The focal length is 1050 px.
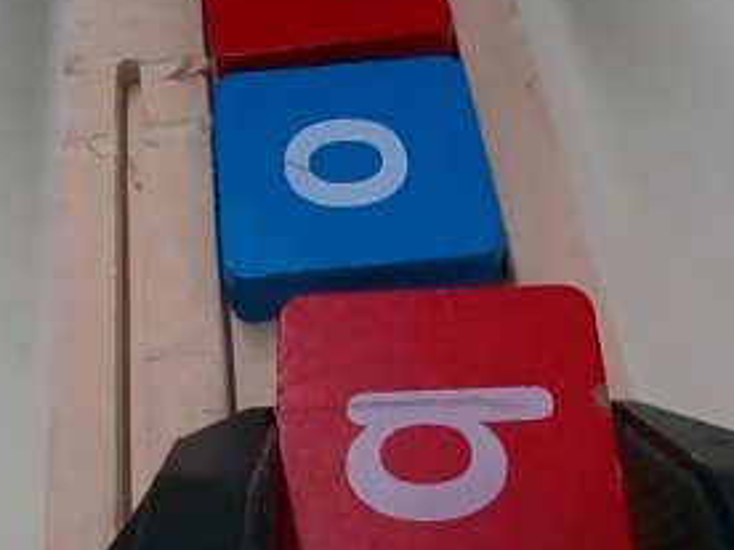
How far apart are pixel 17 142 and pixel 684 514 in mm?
105

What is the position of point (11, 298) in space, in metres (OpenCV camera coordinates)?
(-0.045, 0.003, 0.130)

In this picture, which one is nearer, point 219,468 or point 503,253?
point 219,468

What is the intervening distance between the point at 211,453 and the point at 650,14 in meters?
0.11

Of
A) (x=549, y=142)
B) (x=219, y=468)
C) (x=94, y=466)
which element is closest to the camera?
(x=219, y=468)

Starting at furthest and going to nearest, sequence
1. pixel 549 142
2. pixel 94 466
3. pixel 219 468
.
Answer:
pixel 549 142, pixel 94 466, pixel 219 468

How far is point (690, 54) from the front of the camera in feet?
0.51

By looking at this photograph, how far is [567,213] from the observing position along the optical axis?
0.419 ft

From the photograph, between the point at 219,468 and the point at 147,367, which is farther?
the point at 147,367

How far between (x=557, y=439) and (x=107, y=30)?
87mm

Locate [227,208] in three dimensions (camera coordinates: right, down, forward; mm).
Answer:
(-16, -7, 119)

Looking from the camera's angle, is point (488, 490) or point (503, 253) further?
point (503, 253)

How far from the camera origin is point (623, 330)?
129 millimetres

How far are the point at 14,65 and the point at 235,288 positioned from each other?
0.06 m

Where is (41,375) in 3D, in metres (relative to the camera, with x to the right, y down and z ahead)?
(-0.039, 0.012, 0.124)

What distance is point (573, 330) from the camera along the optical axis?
0.323ft

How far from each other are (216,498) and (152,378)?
3.7 cm

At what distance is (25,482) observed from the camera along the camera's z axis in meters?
0.12

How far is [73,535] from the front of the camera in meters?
0.10

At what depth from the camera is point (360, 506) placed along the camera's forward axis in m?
0.09

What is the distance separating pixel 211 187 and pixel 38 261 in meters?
0.03

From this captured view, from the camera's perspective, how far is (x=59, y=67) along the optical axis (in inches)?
6.03

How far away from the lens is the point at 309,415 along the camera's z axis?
0.309 feet
